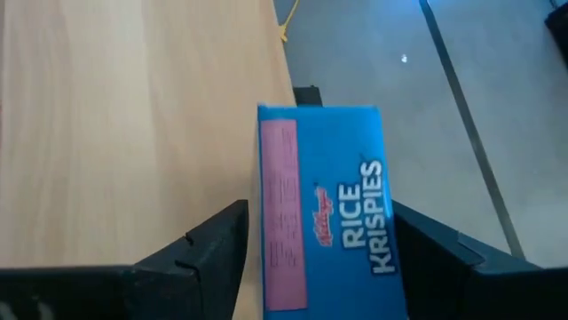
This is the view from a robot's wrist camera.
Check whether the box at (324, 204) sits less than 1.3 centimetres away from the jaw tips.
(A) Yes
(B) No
B
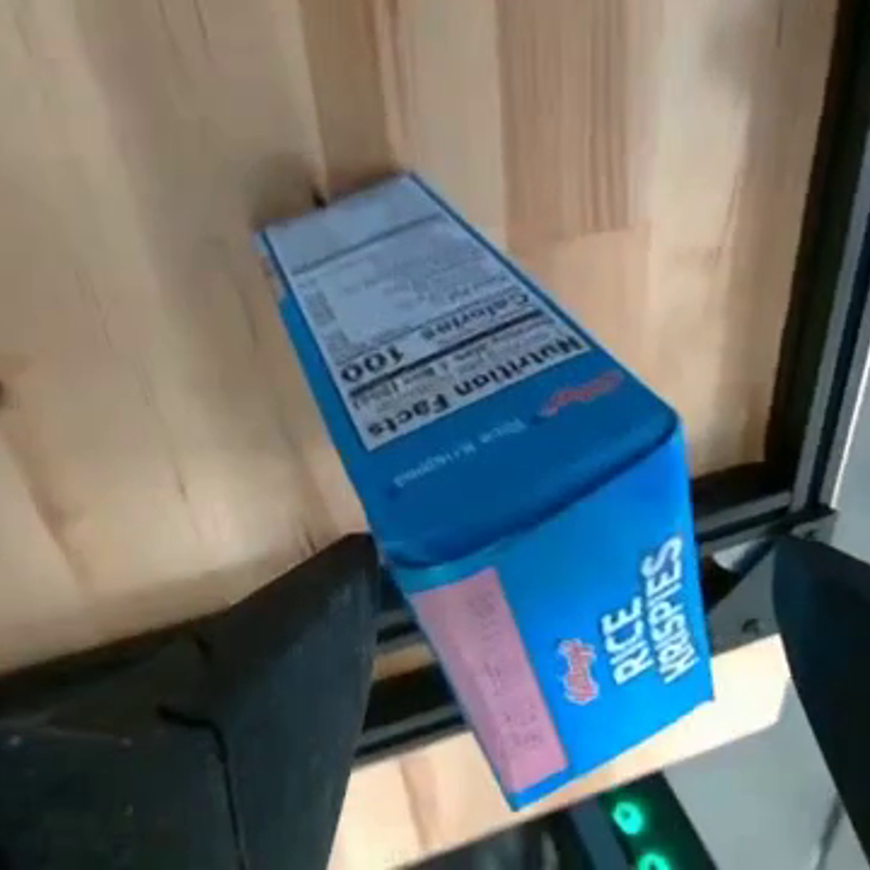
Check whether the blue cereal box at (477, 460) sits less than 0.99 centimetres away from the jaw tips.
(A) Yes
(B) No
B
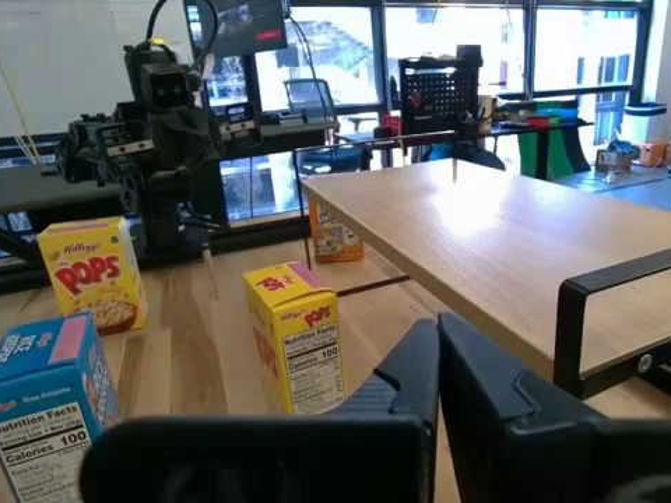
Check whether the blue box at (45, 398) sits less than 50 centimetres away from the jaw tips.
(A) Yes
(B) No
A
